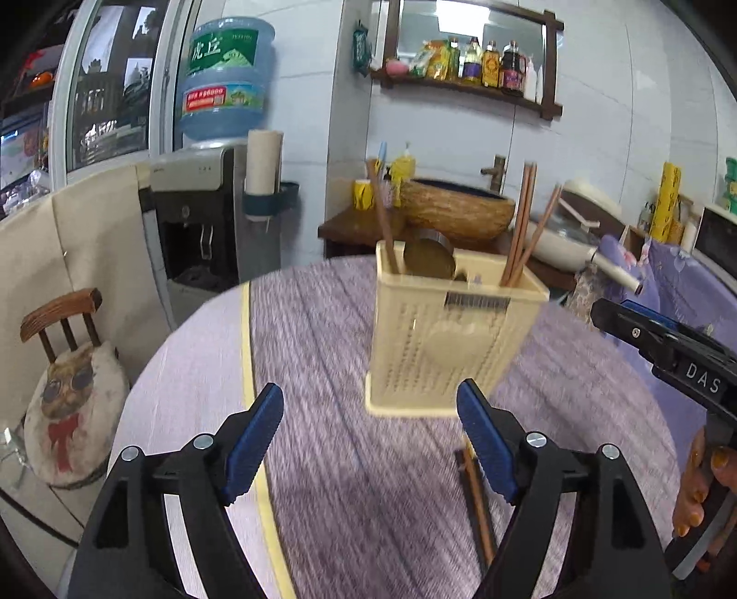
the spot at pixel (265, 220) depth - 66.7 cm.
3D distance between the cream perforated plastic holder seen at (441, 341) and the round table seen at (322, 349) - 17.7 cm.
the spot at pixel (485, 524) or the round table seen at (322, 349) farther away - The round table seen at (322, 349).
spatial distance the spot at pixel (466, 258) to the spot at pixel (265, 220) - 57.9 cm.
